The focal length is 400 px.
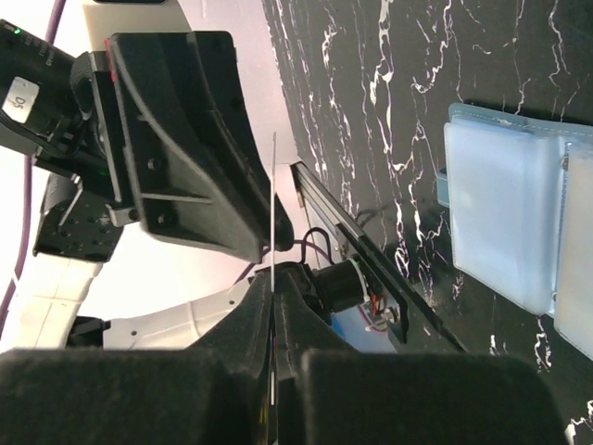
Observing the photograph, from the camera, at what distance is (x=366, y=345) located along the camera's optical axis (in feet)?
2.269

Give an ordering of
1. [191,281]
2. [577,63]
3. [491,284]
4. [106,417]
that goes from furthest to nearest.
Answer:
[191,281], [491,284], [577,63], [106,417]

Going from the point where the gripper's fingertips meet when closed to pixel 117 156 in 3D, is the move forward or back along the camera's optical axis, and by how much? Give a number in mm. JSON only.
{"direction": "forward", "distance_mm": 57}

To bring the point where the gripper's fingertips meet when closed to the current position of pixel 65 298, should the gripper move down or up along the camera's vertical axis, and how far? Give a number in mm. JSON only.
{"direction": "down", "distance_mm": 48}

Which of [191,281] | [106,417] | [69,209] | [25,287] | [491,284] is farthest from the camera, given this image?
[191,281]

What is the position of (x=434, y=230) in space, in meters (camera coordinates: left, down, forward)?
(-0.107, 0.006, 0.319)

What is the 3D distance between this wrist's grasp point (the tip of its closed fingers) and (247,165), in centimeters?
6.0

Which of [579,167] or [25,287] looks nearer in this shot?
[579,167]

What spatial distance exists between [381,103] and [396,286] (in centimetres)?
21.2

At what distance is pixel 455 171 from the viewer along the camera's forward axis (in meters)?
0.228

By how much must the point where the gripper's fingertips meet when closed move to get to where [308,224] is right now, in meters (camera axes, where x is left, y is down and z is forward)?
(-0.032, -0.016, 0.705)

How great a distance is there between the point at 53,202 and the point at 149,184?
0.138 metres

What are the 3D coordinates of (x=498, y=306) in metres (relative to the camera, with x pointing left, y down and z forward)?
(-0.131, 0.055, 0.267)

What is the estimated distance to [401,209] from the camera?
1.202 feet

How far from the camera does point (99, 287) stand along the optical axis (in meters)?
0.765

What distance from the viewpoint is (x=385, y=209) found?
402 millimetres

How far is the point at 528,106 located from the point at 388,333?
40.0 cm

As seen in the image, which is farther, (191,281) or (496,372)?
(191,281)

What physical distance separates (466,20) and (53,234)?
0.305 m

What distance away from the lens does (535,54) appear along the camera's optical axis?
0.175 metres

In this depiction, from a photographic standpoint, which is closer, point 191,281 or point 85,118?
point 85,118

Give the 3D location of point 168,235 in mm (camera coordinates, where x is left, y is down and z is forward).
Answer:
(66, 6, 205)

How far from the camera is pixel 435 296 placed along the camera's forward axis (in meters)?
0.359

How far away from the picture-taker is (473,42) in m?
0.207

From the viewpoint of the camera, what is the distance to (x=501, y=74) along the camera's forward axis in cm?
19.6

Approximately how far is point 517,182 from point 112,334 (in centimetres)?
44.6

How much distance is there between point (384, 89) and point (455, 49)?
0.318 ft
